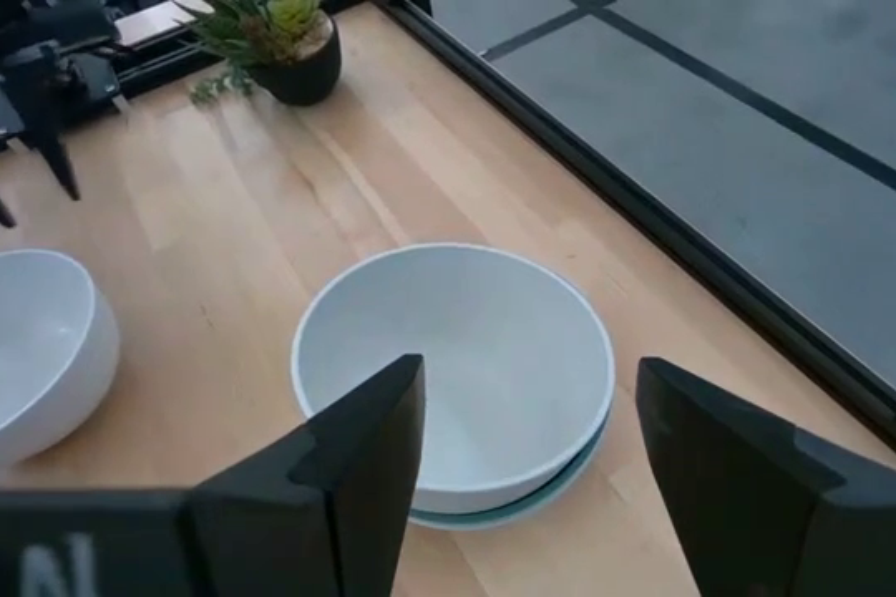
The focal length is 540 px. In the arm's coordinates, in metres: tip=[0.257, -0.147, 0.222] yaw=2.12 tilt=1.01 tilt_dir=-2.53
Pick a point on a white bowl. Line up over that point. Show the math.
White bowl: pixel (37, 334)
Going straight down, the gripper lands at: (545, 583)
Error right in the image ~ -0.358 m
Error up in the image ~ 0.160 m
Image right, in the arm's axes = (cos(yaw), sin(yaw)) = (cos(2.12), sin(2.12)) = (-0.522, 0.853)
Image up, in the arm's axes = (-sin(yaw), cos(yaw)) = (-0.853, -0.522)
Move = error right * image right + error up * image up = -0.358 * (-0.522, 0.853) + 0.160 * (-0.853, -0.522) = (0.050, -0.389) m
New position = tip + move = (0.257, -0.147) + (0.050, -0.389) = (0.307, -0.536) m
Distance to move = sqrt(0.050**2 + (-0.389)**2) = 0.392 m
Lined up before the move (within 0.02 m)? 0.392 >= 0.02, so no
